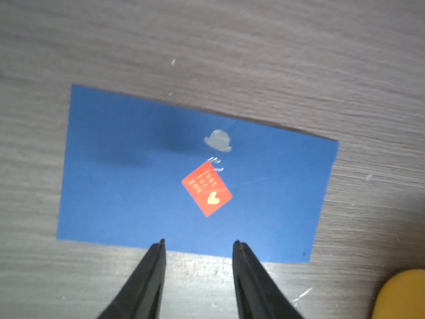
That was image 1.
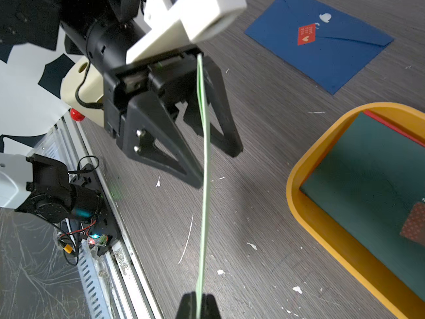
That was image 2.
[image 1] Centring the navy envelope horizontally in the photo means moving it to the right.
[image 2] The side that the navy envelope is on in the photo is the right.
